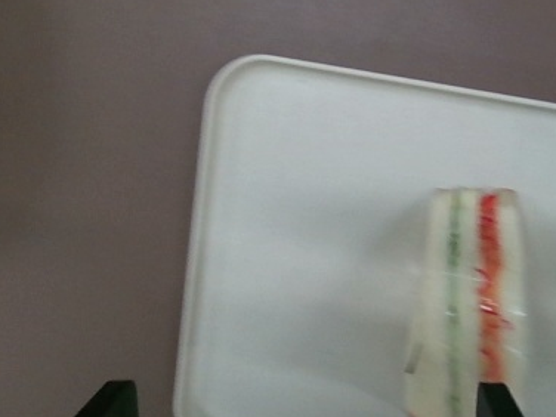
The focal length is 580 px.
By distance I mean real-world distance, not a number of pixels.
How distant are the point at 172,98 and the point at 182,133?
0.023 m

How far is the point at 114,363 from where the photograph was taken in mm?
412

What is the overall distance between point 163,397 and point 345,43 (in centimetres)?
26.6

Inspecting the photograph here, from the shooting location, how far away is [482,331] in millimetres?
280

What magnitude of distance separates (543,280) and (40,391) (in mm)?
352

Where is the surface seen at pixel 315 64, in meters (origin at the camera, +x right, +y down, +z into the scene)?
(0.023, -0.085, 0.338)

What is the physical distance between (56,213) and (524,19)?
0.317m

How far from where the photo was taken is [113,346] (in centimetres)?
40.9

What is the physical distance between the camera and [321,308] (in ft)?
1.209

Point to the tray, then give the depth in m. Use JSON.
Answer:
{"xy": [308, 286], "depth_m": 0.368}

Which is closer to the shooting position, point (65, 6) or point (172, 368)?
point (65, 6)

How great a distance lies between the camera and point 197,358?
39.5cm

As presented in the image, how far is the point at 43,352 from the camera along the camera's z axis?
423 mm

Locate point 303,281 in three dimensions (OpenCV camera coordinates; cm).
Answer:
(1.7, 4.7, 36.8)

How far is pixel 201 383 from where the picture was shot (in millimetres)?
398

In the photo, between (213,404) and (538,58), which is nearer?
(538,58)

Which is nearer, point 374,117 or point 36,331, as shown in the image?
point 374,117

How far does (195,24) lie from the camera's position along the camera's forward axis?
0.354 metres
